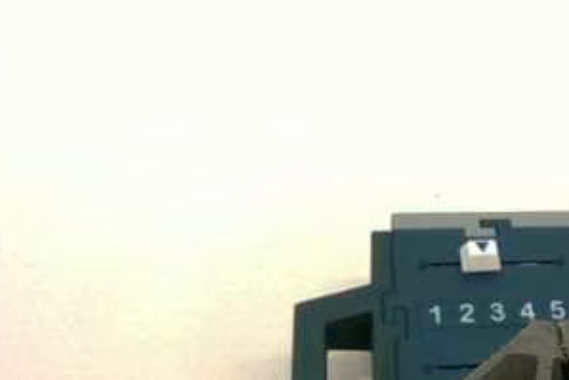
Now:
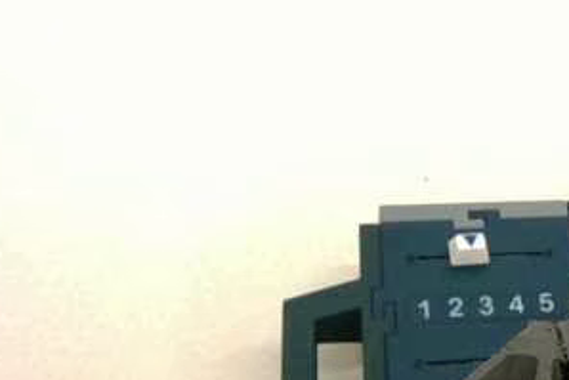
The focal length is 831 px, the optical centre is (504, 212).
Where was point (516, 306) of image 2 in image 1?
[527, 313]
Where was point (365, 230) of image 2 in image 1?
[377, 236]
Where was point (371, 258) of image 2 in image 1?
[382, 263]
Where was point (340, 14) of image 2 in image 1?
[354, 35]
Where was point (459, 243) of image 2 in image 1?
[470, 249]
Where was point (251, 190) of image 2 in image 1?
[262, 202]
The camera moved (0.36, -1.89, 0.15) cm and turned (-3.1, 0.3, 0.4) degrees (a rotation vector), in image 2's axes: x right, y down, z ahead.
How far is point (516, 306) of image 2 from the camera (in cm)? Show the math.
Same point in image 1: (527, 313)
Lens distortion: small
Without the rotation = (527, 313) rotated by (3.1, -0.3, -0.4) degrees = (523, 267)
Shift in y = 267 - 306 = -39 px
Pixels from centre = 267 - 212 = 55 px
Depth = (focal length × move down - pixels from centre × move ahead) / shift = (831 × (-1.89) - 55 × 0.15) / (-39) = (-1570.59 - 8.25) / (-39) = -1578.84 / (-39) = 40.5 cm
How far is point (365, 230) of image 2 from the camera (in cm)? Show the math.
Same point in image 1: (377, 236)
Lens distortion: small
Without the rotation = (377, 236) rotated by (3.1, -0.3, -0.4) degrees = (373, 192)
Shift in y = 192 - 230 = -38 px
Pixels from centre = 192 - 212 = -20 px
Depth = (focal length × move down - pixels from centre × move ahead) / shift = (831 × (-1.89) - (-20) × 0.15) / (-38) = (-1570.59 - (-3)) / (-38) = -1567.59 / (-38) = 41.3 cm
